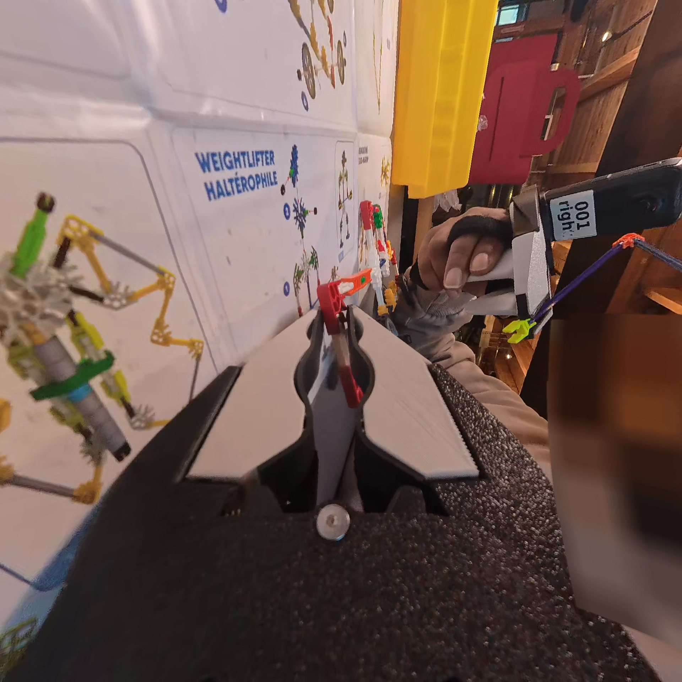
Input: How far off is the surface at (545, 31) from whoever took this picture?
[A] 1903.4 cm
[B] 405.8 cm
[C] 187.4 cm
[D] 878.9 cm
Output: B
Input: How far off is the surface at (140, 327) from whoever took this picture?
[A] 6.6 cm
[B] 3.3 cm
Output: A
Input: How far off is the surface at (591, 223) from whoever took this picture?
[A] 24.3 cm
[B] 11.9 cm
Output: A
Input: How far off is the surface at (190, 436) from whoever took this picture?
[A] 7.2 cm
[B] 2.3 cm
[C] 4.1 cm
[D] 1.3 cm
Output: A
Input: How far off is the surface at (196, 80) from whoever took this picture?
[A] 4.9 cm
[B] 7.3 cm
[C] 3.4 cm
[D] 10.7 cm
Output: B
